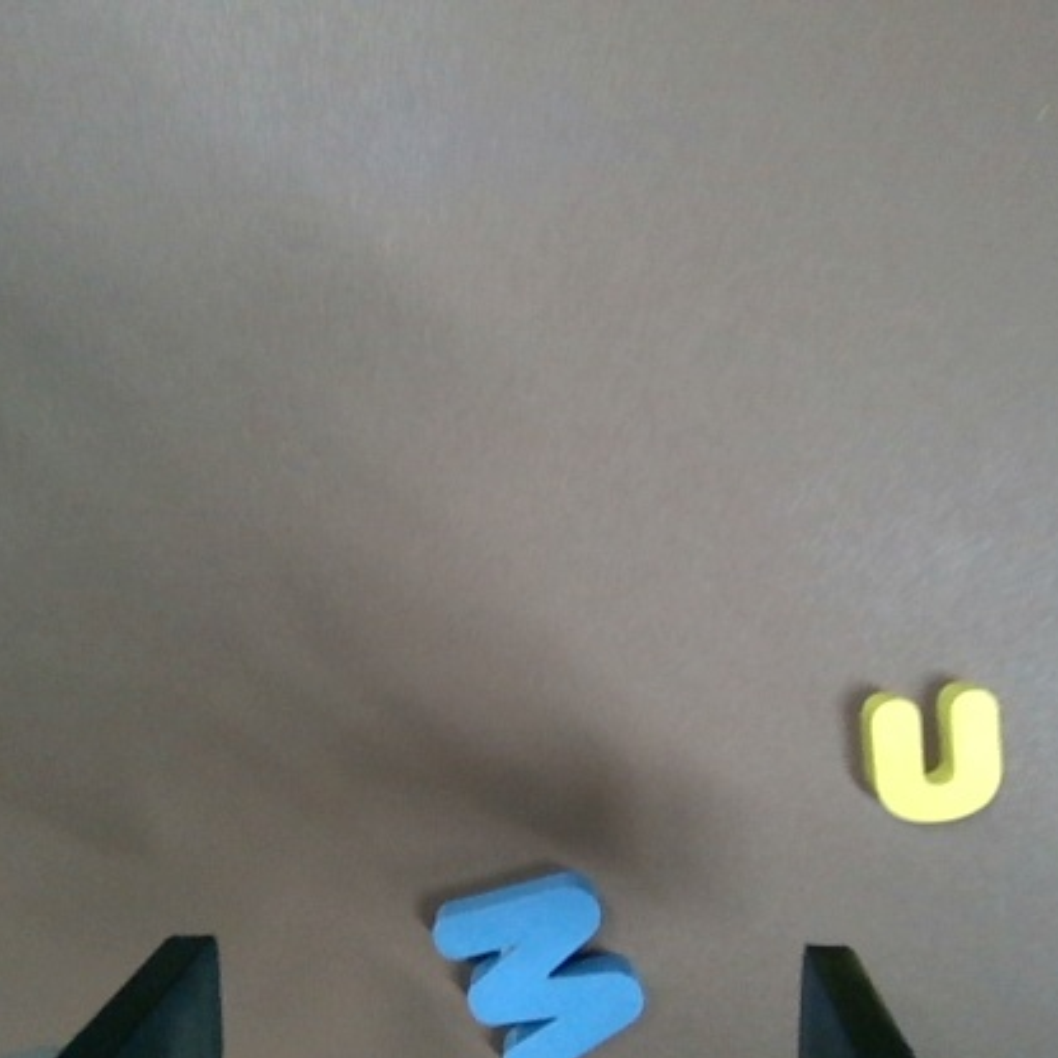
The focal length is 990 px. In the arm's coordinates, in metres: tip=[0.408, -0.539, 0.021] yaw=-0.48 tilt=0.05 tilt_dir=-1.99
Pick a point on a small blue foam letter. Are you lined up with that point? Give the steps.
Small blue foam letter: at (537, 977)
Spot straight below the gripper: (519, 936)
Error right in the image ≈ 0.003 m
Error up in the image ≈ -0.008 m
Image right, in the arm's axes = (cos(yaw), sin(yaw)) = (cos(-0.48), sin(-0.48)) = (0.887, -0.462)
Image up, in the arm's axes = (-sin(yaw), cos(yaw)) = (0.462, 0.887)
Move = error right × image right + error up × image up = 0.003 × (0.887, -0.462) + (-0.008) × (0.462, 0.887) = (-0.001, -0.008) m
Target = tip + move = (0.408, -0.539) + (-0.001, -0.008) = (0.407, -0.547) m
Length of the move = √((-0.001)² + (-0.008)²) = 0.008 m
Lined up (within 0.02 m)? 0.008 < 0.02, so yes
